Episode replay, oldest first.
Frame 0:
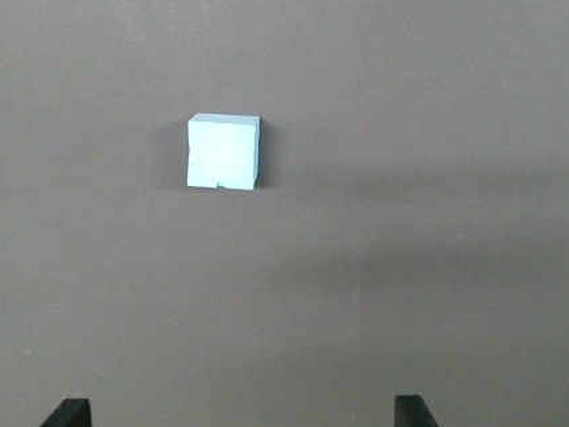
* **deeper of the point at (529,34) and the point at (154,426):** the point at (154,426)
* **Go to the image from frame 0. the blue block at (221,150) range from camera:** 471 mm
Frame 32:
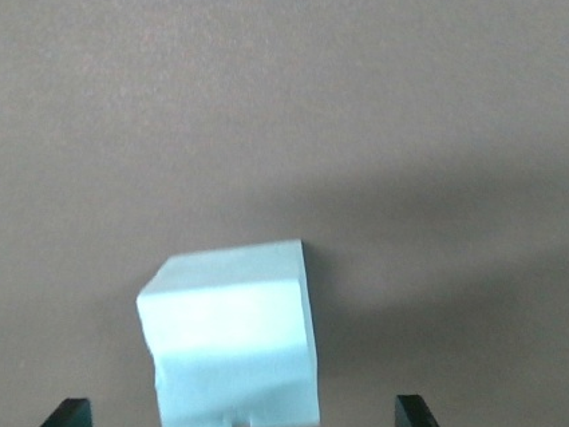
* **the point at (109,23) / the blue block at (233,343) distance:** 150 mm
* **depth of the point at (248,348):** 188 mm
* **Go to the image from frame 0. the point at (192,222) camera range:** 553 mm
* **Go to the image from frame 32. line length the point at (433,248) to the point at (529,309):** 56 mm
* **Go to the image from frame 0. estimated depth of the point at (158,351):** 598 mm
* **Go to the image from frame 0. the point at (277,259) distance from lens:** 564 mm
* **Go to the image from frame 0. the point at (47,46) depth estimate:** 503 mm
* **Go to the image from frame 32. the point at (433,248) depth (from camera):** 241 mm
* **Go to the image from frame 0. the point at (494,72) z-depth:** 507 mm
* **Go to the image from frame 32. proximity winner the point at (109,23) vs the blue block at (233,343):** the blue block at (233,343)
